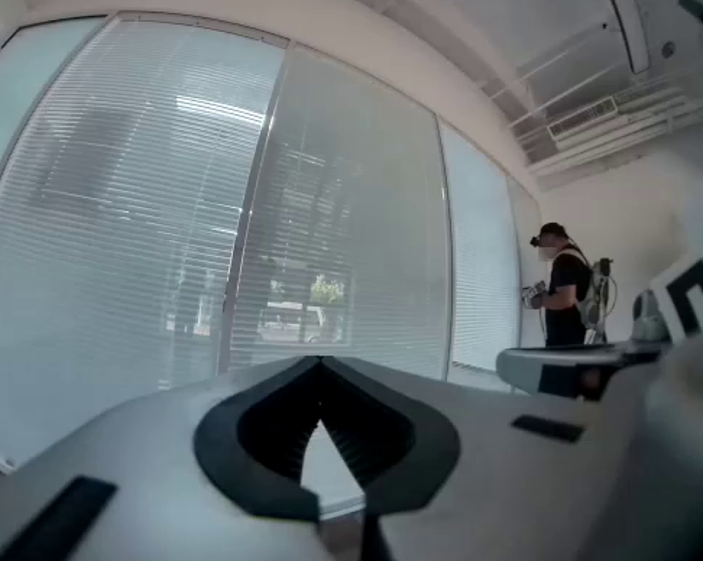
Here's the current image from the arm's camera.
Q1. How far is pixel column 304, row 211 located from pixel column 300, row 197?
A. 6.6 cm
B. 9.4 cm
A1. A.

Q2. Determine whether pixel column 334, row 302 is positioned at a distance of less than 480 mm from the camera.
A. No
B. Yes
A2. A.

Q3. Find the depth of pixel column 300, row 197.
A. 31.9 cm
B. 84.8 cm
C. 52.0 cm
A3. B.

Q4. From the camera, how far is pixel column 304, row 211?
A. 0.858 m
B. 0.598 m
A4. A.

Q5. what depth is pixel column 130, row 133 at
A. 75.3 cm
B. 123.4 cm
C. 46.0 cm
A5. C.

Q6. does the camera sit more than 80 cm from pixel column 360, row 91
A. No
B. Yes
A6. B.

